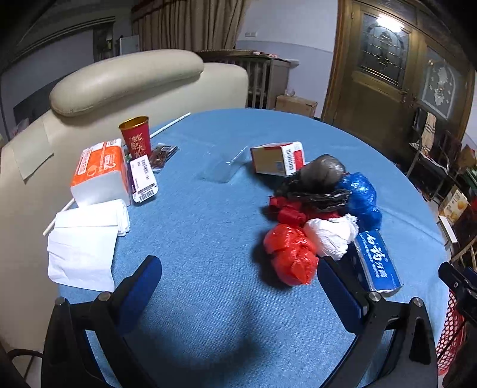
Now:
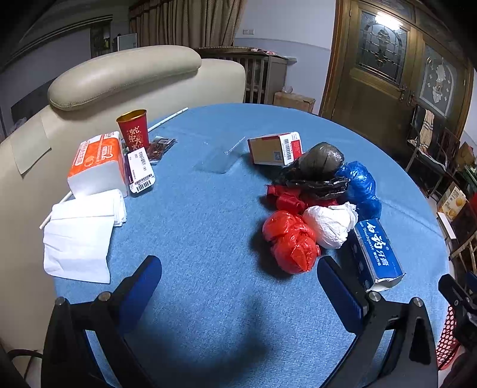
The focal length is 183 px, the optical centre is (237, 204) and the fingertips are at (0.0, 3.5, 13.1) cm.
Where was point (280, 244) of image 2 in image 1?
[281, 258]
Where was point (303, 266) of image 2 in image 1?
[302, 279]
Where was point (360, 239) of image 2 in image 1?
[360, 251]
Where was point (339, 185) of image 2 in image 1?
[340, 198]
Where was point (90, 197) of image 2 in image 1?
[93, 207]
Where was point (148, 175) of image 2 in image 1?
[151, 184]
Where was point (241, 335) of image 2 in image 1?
[241, 343]
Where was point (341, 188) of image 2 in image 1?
[342, 201]
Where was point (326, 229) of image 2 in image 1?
[326, 243]
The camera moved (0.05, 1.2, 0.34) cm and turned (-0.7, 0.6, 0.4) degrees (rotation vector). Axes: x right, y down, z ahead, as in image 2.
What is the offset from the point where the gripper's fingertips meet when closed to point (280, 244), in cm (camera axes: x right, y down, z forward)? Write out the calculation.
Match in image 1: (281, 258)
Lens distortion: too large to triangulate
Estimated depth ~ 16.5 cm
Right of the camera ~ 4.0 cm
Down from the camera ~ 3.7 cm
From the fingertips = (right, down, depth) - fingertips = (4.0, 3.7, 16.5) - (0.0, 3.5, 13.1) = (4.0, 0.2, 3.4) cm
Would closing now pinch that exact spot? no
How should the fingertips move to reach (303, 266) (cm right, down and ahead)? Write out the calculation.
Match in image 1: (302, 279)
Lens distortion: too large to triangulate
Estimated depth ~ 15.2 cm
Right of the camera ~ 6.0 cm
Down from the camera ~ 5.6 cm
From the fingertips = (right, down, depth) - fingertips = (6.0, 5.6, 15.2) - (0.0, 3.5, 13.1) = (6.0, 2.1, 2.1) cm
Would closing now pinch that exact spot? no
